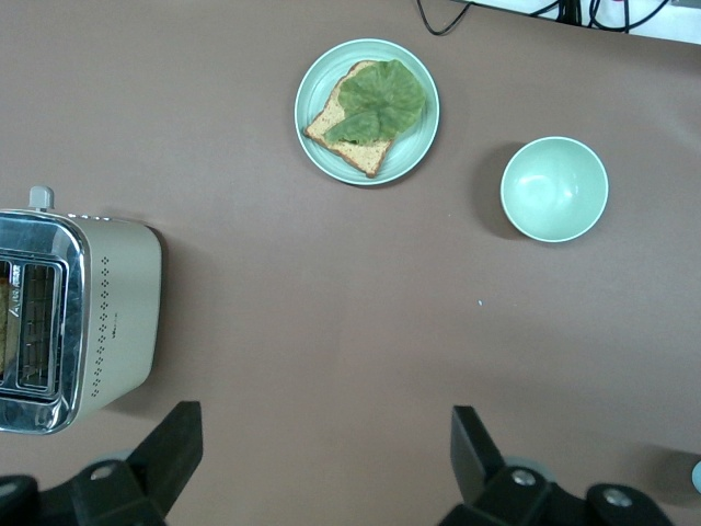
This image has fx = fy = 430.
Question: Check whether the width of the pale green bowl is under 19 cm.
Answer: Yes

Question: depth check: the toaster vs the plate near (412, 145), which is farther
Answer: The plate is further.

Question: Quick check: width of the plate near (412, 145)? A rough figure will do.
Answer: Somewhere near 20 cm.

